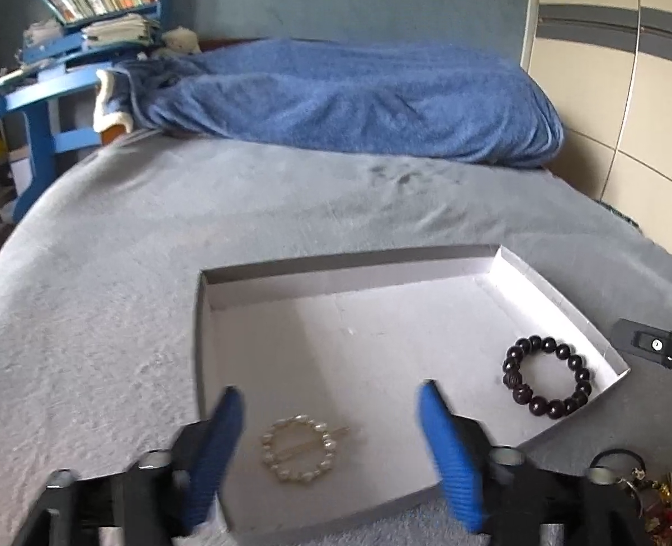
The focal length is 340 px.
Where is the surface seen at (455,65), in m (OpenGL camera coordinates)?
(0.395, 0.698, -0.950)

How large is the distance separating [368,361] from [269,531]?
0.14 m

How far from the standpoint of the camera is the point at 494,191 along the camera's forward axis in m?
0.66

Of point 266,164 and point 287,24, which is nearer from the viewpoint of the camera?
point 266,164

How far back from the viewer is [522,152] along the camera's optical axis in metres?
0.88

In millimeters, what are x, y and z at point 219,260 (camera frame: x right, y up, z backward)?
(-116, 13, -332)

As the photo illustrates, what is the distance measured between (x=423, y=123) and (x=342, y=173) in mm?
432

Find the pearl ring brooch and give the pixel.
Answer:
[300, 450]

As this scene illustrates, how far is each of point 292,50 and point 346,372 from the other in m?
1.12

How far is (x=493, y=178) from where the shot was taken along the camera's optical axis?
2.523 ft

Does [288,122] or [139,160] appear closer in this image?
[139,160]

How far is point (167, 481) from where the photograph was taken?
62mm

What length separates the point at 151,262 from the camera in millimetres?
317

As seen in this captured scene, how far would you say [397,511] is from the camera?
134 mm

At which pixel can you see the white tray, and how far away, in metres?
[332, 277], 0.285 metres

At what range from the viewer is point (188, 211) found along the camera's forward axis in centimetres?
42.4

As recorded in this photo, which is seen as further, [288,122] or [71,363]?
[288,122]

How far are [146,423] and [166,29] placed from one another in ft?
5.45

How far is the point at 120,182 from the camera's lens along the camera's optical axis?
1.604 feet
